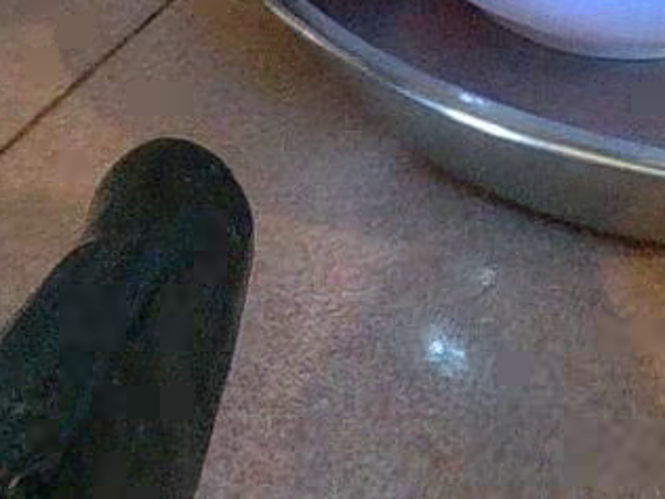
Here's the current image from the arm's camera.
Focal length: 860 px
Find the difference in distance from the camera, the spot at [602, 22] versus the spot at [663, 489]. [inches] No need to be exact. My estimate is 1 inch.
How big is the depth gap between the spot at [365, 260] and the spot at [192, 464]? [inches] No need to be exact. Close to 2 inches.
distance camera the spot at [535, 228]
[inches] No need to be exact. About 6 inches.
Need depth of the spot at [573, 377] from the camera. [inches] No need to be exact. Close to 5 inches.
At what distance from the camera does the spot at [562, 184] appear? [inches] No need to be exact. Roughly 5 inches from the viewpoint.
